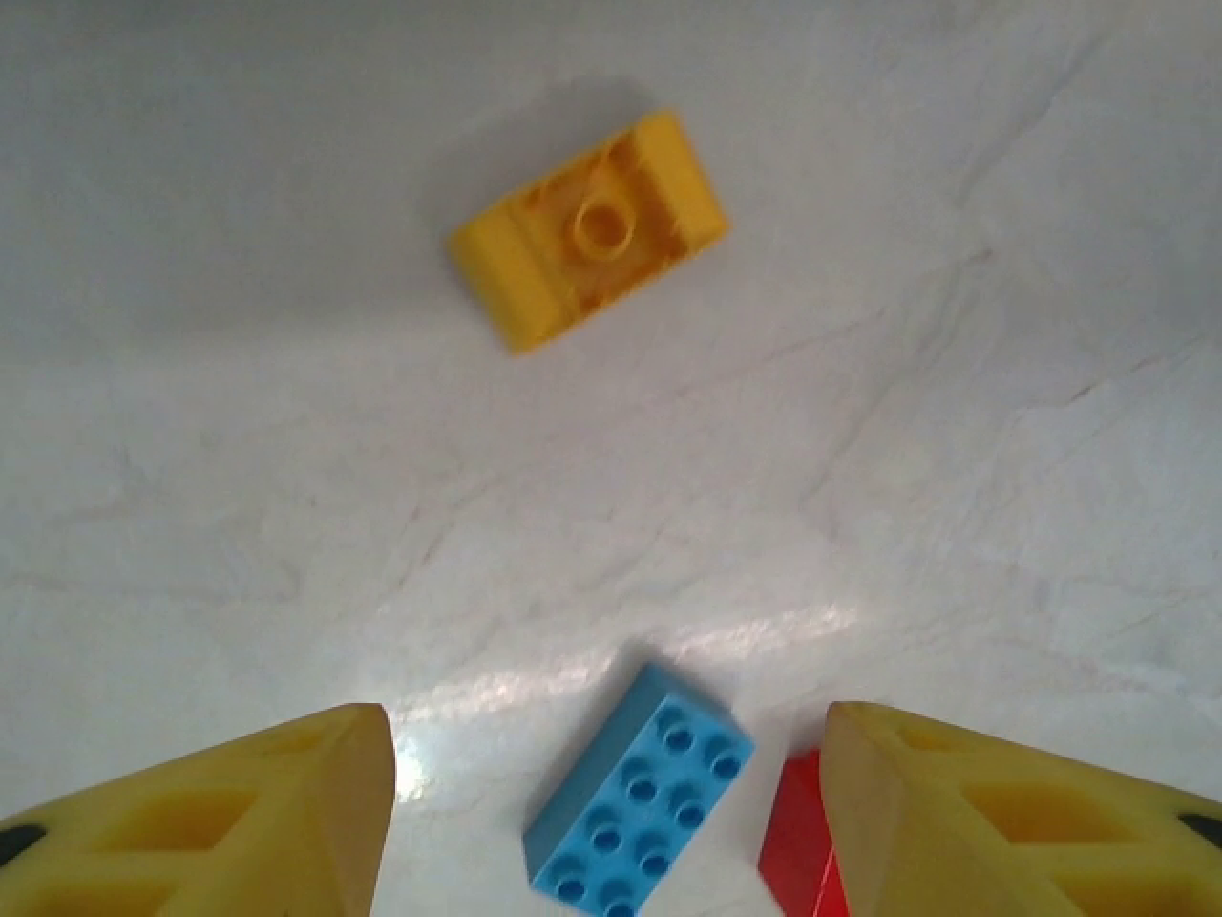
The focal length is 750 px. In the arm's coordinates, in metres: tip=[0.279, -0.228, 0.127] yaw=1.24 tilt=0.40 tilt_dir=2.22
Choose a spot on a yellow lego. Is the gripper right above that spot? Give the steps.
Yellow lego: at (589, 226)
Going straight down, the gripper lands at: (508, 546)
Offset right in the picture ≈ 0.017 m
Offset up in the picture ≈ 0.078 m
Picture right, in the arm's axes = (cos(yaw), sin(yaw)) = (cos(1.24), sin(1.24)) = (0.325, 0.946)
Picture up, in the arm's axes = (-sin(yaw), cos(yaw)) = (-0.946, 0.325)
Move = offset right · picture right + offset up · picture up = 0.017 · (0.325, 0.946) + 0.078 · (-0.946, 0.325) = (-0.068, 0.041) m
Target = tip + move = (0.279, -0.228) + (-0.068, 0.041) = (0.211, -0.187) m
Length of the move = √((-0.068)² + 0.041²) = 0.079 m
Lined up (within 0.02 m)? 0.079 ≥ 0.02, so no
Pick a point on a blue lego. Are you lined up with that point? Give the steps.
Blue lego: at (636, 812)
Going straight down, the gripper lands at: (508, 546)
Offset right in the picture ≈ 0.030 m
Offset up in the picture ≈ -0.070 m
Picture right, in the arm's axes = (cos(yaw), sin(yaw)) = (cos(1.24), sin(1.24)) = (0.325, 0.946)
Picture up, in the arm's axes = (-sin(yaw), cos(yaw)) = (-0.946, 0.325)
Move = offset right · picture right + offset up · picture up = 0.030 · (0.325, 0.946) + (-0.070) · (-0.946, 0.325) = (0.076, 0.006) m
Target = tip + move = (0.279, -0.228) + (0.076, 0.006) = (0.355, -0.222) m
Length of the move = √(0.076² + 0.006²) = 0.076 m
Lined up (within 0.02 m)? 0.076 ≥ 0.02, so no
